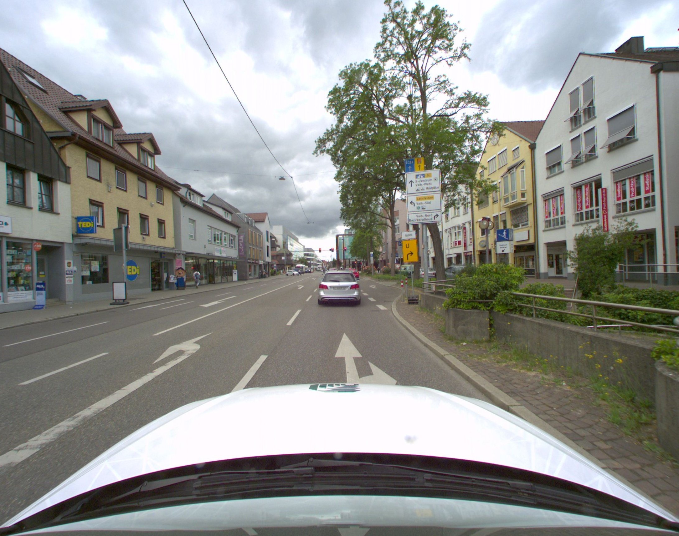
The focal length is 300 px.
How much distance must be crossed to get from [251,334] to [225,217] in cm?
3656

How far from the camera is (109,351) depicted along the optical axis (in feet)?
18.5

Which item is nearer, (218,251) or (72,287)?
(72,287)

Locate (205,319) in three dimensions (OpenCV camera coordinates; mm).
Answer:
(-4106, 1570, 9155)

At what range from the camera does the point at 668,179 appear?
54.9 ft

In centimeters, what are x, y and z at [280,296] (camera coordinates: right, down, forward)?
(-329, 158, 1676)

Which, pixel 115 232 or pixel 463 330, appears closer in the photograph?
pixel 463 330

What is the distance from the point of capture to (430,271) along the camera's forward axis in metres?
33.8

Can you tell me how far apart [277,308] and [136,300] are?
1065 centimetres

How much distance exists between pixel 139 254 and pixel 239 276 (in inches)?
1060

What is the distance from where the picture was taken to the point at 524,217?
95.3 feet

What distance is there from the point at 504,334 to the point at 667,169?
19.4m

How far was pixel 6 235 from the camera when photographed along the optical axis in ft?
40.1

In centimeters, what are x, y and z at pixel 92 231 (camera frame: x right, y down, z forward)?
(-1323, -193, 1580)

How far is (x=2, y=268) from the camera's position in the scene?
39.9ft

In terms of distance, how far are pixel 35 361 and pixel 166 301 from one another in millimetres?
12413

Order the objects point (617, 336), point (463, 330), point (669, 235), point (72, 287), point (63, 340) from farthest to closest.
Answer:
point (669, 235), point (72, 287), point (63, 340), point (463, 330), point (617, 336)

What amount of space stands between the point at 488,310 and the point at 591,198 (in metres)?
24.1

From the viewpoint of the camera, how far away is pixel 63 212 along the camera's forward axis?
49.0 ft

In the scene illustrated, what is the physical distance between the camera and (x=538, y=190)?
26.6 m

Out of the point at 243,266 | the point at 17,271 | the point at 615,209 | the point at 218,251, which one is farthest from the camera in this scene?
the point at 243,266

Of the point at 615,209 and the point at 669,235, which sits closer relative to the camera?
the point at 669,235

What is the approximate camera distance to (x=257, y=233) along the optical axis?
180 feet
